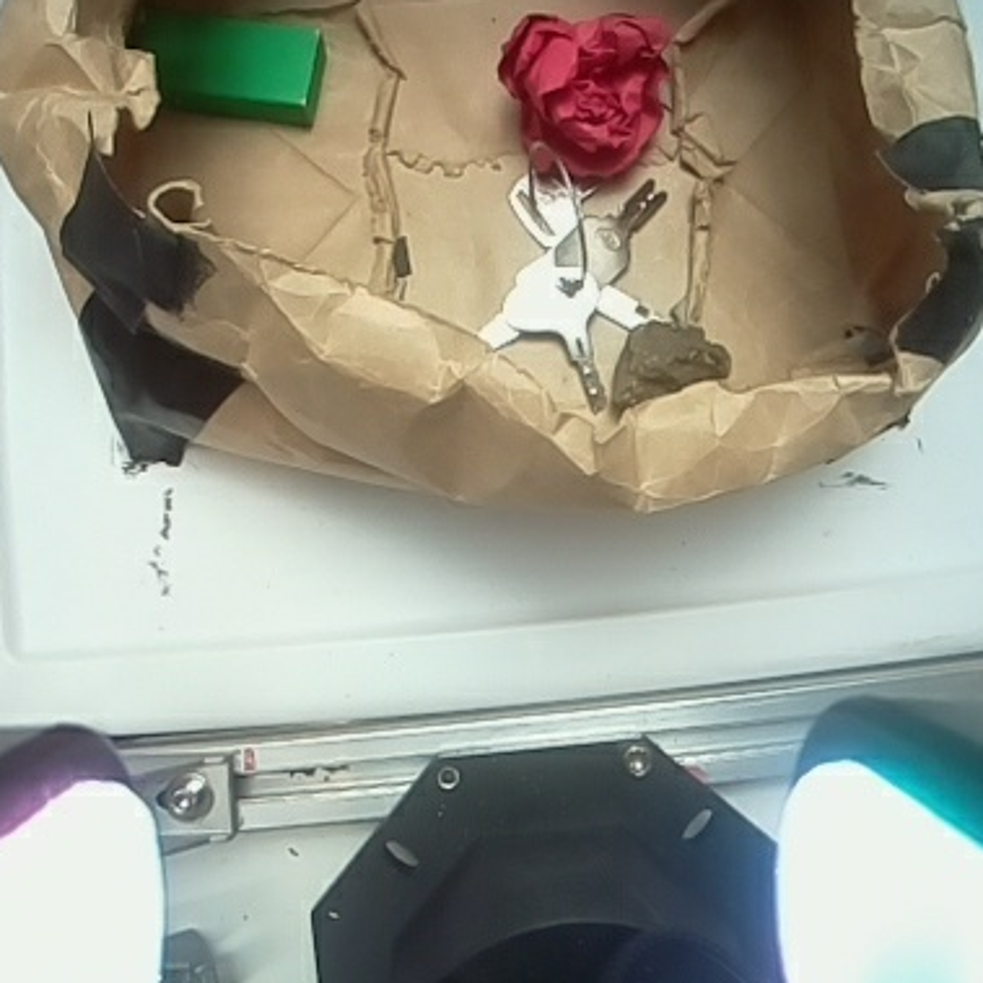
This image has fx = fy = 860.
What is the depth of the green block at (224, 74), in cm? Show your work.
Physical size: about 3.4 cm
Endpoints: (219, 115), (231, 20)
Size in pixels = sqrt((231 - 219)^2 + (115 - 20)^2) = 96 px
Depth = focal length * physical size / size in pixels = 860 * 3.4 / 96 = 30.5 cm
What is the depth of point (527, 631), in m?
0.29
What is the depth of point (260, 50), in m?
0.29
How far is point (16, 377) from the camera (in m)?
0.30
